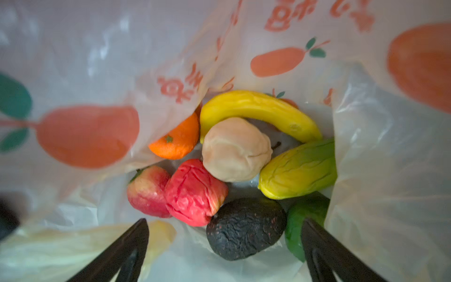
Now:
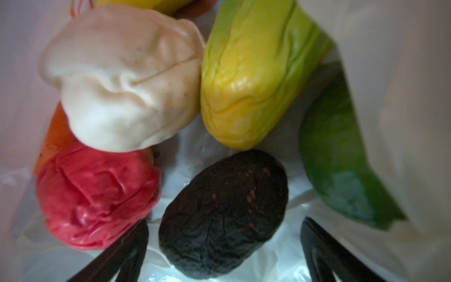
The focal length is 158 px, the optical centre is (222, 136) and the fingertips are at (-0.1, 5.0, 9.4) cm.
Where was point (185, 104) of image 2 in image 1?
[257, 171]
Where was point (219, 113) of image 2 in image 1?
[275, 182]
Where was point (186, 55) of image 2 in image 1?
[265, 151]
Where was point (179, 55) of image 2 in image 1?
[263, 150]
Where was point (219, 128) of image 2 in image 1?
[270, 186]
